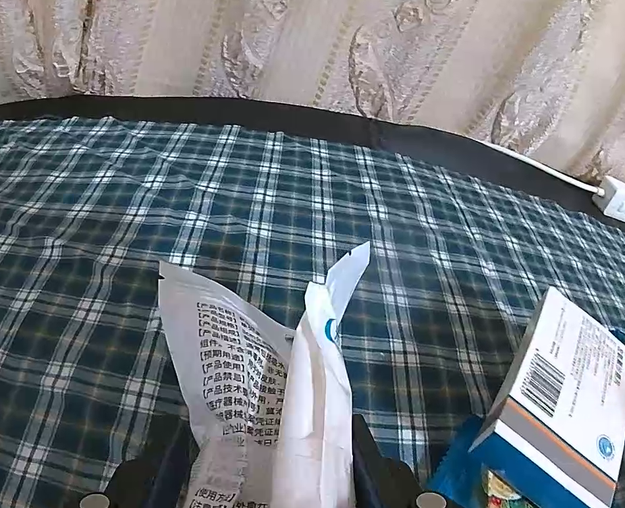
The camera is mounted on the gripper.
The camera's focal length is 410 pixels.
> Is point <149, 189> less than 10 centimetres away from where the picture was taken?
no
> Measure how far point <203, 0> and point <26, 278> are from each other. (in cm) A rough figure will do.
The distance separating point <203, 0> and point <26, 278> is roughly 28 centimetres.
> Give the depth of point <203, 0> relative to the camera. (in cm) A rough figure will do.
The distance from the camera to point <203, 0> is 30 centimetres.
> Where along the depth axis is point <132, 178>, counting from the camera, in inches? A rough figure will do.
Point <132, 178> sits 10 inches from the camera.
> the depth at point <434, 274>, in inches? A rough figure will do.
The camera is separated from point <434, 274> by 9 inches.
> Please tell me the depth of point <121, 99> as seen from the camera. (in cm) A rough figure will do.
The camera sees point <121, 99> at a depth of 36 centimetres.
